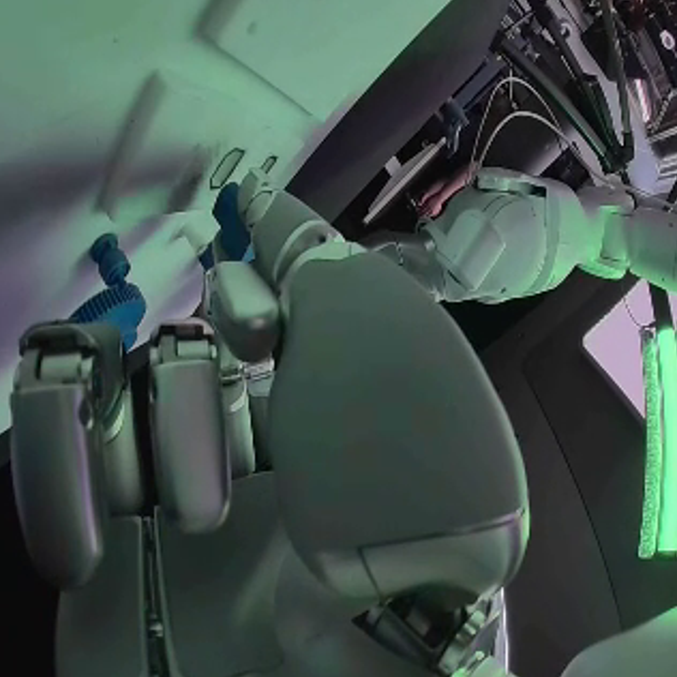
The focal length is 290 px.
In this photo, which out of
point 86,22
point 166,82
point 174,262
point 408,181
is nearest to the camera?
point 86,22

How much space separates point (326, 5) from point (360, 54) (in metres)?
0.06

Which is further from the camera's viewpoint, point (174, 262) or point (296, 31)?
point (174, 262)

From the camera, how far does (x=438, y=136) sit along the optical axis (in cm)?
135.2

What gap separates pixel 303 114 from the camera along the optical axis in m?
0.15

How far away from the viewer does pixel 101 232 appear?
92 millimetres

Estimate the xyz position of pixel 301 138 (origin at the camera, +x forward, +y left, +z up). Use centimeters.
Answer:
(16.3, 2.2, 10.1)

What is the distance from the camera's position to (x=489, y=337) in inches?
117.92

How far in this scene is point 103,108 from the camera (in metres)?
0.05

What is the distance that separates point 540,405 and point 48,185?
2.65 metres

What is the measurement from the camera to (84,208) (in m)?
0.07

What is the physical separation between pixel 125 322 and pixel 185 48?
0.420 ft

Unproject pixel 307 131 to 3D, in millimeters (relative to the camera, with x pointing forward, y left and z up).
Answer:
(166, 18, 106)

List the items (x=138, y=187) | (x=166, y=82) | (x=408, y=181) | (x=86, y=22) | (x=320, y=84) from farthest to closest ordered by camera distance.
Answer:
1. (x=408, y=181)
2. (x=320, y=84)
3. (x=138, y=187)
4. (x=166, y=82)
5. (x=86, y=22)

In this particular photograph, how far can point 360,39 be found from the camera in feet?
0.38

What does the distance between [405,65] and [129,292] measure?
10.11 inches

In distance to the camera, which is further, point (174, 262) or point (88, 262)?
point (174, 262)

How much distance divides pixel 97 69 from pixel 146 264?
11.5 cm

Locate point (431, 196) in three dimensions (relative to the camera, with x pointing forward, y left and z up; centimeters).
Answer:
(169.5, -60.2, 70.2)

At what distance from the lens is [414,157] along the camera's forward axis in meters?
1.40

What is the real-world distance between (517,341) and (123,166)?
3329 mm

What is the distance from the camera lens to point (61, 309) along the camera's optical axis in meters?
0.10

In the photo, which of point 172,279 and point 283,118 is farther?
point 172,279
